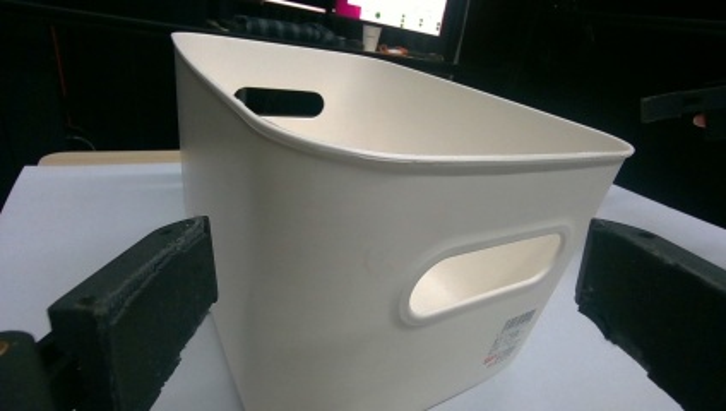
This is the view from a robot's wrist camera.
### Estimate how far the spot at pixel (x=55, y=264) lies from the spot at pixel (x=564, y=84) in the physical scene.
About 1.555 m apart.

### Tell me how far into the scene the spot at pixel (x=564, y=84) sits, measured from the camera.
That's 1.375 m.

### Along the viewing direction, how far away is the spot at pixel (x=372, y=221)?
That's 0.114 m.

### I want the depth gap: how far behind the spot at pixel (x=410, y=341) is the spot at pixel (x=60, y=141)?
The spot at pixel (x=60, y=141) is farther by 0.974 m.

### Not the pixel distance, the real one: how far is the spot at pixel (x=380, y=95) from the spot at pixel (x=60, y=141)?
Close to 1.224 m.

### Guess how far the spot at pixel (x=55, y=264) is from the lens.
That's 0.257 m.

### Range to the spot at pixel (x=571, y=329)?
The spot at pixel (x=571, y=329) sits about 0.287 m away.

